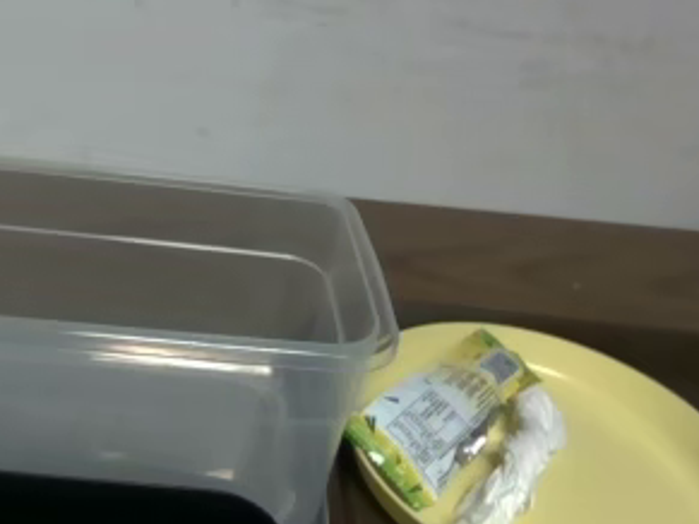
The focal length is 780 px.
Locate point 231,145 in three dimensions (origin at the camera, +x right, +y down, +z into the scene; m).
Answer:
(-0.091, -0.089, 0.594)

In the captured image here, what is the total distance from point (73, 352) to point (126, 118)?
37.2 cm

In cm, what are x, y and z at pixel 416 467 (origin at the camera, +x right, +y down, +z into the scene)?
(2.7, 8.5, 32.9)

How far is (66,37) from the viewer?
1.752ft

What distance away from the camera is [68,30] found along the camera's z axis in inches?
20.97

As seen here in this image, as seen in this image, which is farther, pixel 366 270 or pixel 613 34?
pixel 613 34

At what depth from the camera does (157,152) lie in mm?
586

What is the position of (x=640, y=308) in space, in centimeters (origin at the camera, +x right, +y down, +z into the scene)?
(18.8, 3.2, 55.4)

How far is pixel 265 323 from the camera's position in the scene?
37.7cm

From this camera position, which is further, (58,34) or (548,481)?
(58,34)

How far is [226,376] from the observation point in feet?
0.80

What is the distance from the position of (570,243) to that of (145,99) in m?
0.34

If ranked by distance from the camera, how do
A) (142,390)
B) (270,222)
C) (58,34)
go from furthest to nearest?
(58,34) → (270,222) → (142,390)

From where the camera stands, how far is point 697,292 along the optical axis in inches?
23.46

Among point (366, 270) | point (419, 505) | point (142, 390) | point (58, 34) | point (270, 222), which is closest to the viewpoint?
point (142, 390)

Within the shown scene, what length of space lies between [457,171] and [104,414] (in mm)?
443

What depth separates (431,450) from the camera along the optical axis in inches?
13.24

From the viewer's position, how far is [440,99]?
61.1 cm

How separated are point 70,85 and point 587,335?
0.39m

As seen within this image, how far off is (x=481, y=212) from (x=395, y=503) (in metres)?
0.38

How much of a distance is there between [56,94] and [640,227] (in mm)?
480

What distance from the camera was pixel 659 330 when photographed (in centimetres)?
51.0

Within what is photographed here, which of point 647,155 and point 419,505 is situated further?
point 647,155
